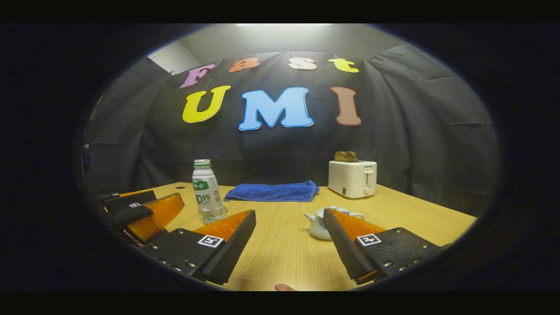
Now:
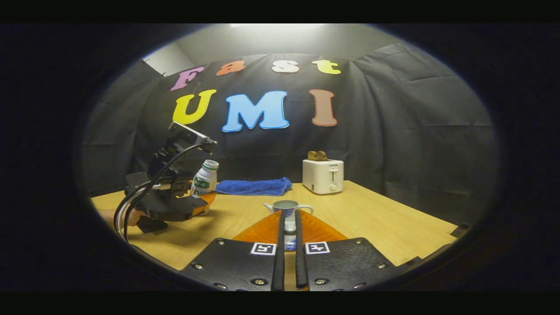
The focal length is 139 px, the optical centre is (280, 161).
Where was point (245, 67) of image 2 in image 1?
[260, 63]
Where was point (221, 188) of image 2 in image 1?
[239, 194]
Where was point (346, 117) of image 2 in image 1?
[370, 115]
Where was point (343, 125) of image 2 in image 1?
[367, 124]
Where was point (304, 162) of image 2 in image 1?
[331, 163]
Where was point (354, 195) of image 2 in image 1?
[387, 198]
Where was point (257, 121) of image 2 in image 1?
[278, 118]
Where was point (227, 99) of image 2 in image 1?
[243, 96]
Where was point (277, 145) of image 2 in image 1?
[300, 145]
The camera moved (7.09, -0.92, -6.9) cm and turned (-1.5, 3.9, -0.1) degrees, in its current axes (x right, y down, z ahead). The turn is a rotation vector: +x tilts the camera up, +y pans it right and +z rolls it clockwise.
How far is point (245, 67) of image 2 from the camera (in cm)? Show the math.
Same point in image 1: (260, 63)
Lens distortion: too large to triangulate
Estimated depth ≈ 80.0 cm
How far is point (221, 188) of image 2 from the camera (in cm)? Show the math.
Same point in image 1: (239, 194)
Lens distortion: too large to triangulate
Estimated depth ≈ 55.2 cm
